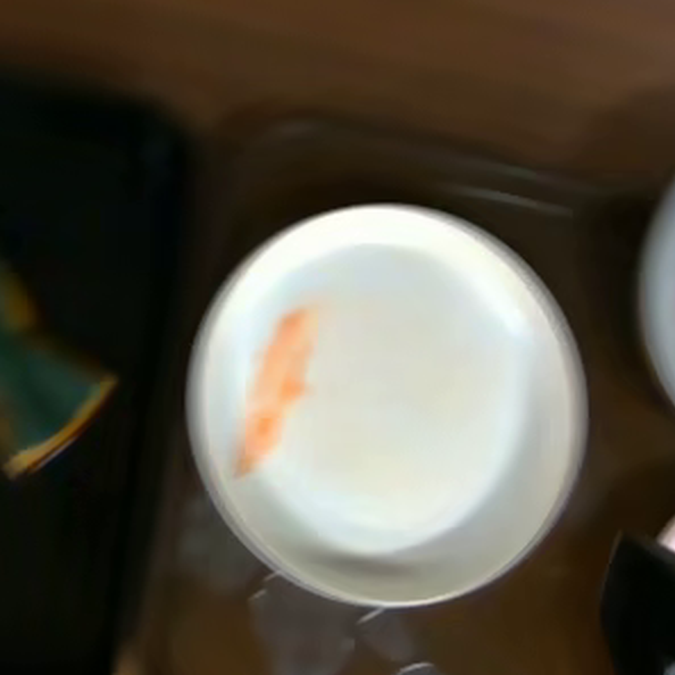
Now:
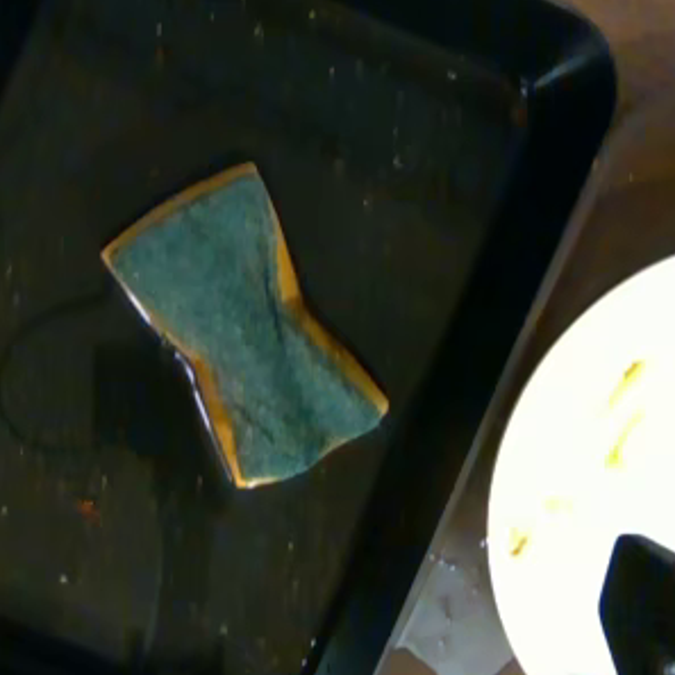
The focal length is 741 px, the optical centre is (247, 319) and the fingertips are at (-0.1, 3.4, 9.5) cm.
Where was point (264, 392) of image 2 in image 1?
[19, 392]
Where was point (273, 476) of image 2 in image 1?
[37, 447]
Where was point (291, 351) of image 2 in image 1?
[31, 361]
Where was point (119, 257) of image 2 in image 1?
out of view
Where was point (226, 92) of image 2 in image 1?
out of view
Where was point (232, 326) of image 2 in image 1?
out of view
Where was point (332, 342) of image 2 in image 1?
[68, 349]
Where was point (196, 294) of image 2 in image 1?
out of view
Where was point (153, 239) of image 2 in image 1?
out of view
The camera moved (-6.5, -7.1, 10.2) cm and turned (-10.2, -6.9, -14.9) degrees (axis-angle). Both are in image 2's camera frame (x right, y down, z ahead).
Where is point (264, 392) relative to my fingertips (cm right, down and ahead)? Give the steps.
Match in image 1: (19, 392)
Lens distortion: small
With the camera's turn undone = (19, 392) rotated by (10.2, 6.9, 14.9) degrees = (118, 213)
Disparity in y = 213 - 392 = -179 px
Pixels from centre = 213 - 319 = -106 px
Depth = (focal length * move down - pixels from centre * move ahead) / disparity = (741 * (-7.1) - (-106) * 10.2) / (-179) = (-5261.1 - (-1081.2)) / (-179) = -4179.9 / (-179) = 23.4 cm
Right of the camera = (x - centre x) * depth / focal length = (264 - 247) * 23.4 / 741 = 0.5 cm
Down from the camera = (y - centre y) * depth / focal length = (392 - 319) * 23.4 / 741 = 2.3 cm
Offset = (right, down, depth) - fingertips = (0.5, 2.3, 23.4) - (-0.1, 3.4, 9.5) = (0.6, -1.1, 13.9) cm
Between the fingers? no
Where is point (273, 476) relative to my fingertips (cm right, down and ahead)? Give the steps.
Match in image 1: (37, 447)
Lens distortion: small
With the camera's turn undone = (37, 447) rotated by (10.2, 6.9, 14.9) degrees = (123, 269)
Disparity in y = 269 - 476 = -207 px
Pixels from centre = 269 - 319 = -50 px
Depth = (focal length * move down - pixels from centre * move ahead) / disparity = (741 * (-7.1) - (-50) * 10.2) / (-207) = (-5261.1 - (-510)) / (-207) = -4751.1 / (-207) = 23.0 cm
Right of the camera = (x - centre x) * depth / focal length = (273 - 247) * 23.0 / 741 = 0.8 cm
Down from the camera = (y - centre y) * depth / focal length = (476 - 319) * 23.0 / 741 = 4.9 cm
Offset = (right, down, depth) - fingertips = (0.8, 4.9, 23.0) - (-0.1, 3.4, 9.5) = (0.9, 1.5, 13.5) cm
Between the fingers? no
